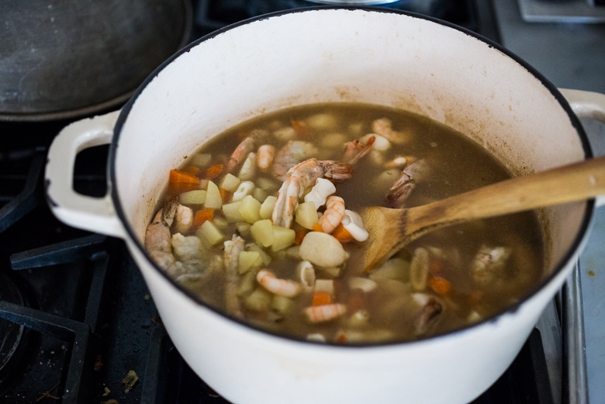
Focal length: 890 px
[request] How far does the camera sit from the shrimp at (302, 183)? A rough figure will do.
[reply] The depth is 23 in.
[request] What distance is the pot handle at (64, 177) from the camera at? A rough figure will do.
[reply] The depth is 19 in.
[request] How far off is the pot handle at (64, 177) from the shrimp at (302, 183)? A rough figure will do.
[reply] About 7 in apart.
